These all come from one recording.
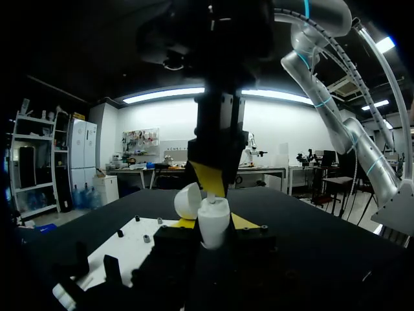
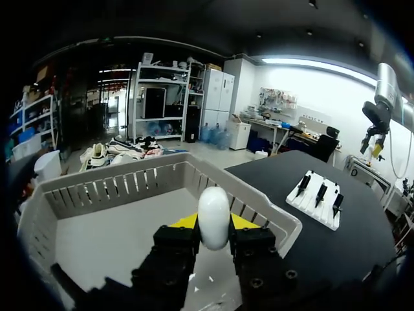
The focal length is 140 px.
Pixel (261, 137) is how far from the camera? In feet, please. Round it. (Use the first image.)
10 feet
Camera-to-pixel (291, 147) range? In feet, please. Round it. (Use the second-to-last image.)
10 feet
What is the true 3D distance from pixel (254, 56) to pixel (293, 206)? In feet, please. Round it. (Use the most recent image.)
14 feet
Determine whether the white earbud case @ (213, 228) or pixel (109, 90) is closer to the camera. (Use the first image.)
the white earbud case @ (213, 228)
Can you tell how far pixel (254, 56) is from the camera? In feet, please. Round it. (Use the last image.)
9 feet
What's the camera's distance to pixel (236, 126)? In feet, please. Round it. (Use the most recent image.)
9 feet
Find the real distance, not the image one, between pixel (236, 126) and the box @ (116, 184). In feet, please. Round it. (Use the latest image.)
9 feet
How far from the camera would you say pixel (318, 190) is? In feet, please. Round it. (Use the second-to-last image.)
8 feet
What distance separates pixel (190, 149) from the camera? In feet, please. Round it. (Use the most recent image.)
9 feet
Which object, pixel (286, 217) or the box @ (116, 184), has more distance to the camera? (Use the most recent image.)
the box @ (116, 184)
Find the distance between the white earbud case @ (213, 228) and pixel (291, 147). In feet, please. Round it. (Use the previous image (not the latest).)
12 feet
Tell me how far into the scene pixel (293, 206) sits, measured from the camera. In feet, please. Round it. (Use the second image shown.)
1 foot
